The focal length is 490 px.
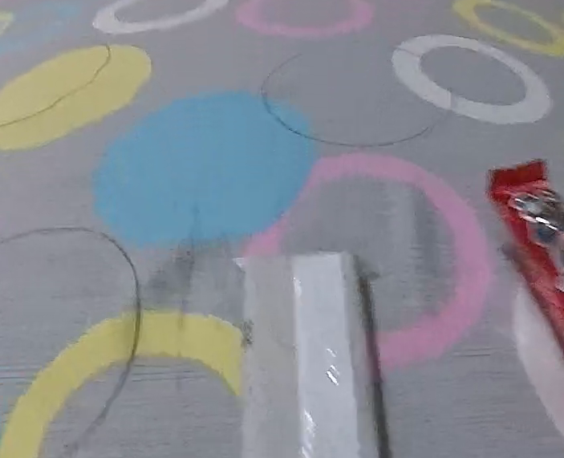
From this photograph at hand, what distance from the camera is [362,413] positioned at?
133 mm

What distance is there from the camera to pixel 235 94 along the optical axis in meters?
0.261

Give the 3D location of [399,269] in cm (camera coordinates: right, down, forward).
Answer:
(4.4, 1.5, 18.3)

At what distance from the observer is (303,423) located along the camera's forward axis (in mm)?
132

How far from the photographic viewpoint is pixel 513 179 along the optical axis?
167mm

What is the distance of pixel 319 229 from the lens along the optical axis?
7.71 inches

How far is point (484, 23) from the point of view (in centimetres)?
35.3

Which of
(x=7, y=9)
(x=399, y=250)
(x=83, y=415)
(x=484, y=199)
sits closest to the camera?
(x=83, y=415)

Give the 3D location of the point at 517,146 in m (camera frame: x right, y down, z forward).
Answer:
(0.123, -0.049, 0.240)

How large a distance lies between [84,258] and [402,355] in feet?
0.415

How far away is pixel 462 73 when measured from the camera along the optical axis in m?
0.289

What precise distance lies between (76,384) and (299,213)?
10.8cm

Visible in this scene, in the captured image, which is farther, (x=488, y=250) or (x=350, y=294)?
(x=488, y=250)

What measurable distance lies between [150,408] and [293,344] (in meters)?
0.050

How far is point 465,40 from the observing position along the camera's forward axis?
32.4 cm

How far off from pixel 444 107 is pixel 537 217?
0.118m

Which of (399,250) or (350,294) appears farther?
(399,250)

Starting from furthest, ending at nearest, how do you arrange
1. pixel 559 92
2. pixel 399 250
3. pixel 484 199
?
pixel 559 92 → pixel 484 199 → pixel 399 250

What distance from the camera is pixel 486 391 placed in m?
0.150

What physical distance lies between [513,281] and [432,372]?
0.189 feet

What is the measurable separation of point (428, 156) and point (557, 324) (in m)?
0.102

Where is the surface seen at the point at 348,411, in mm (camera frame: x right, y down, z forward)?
(19, 52, 133)

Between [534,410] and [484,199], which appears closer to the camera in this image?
[534,410]
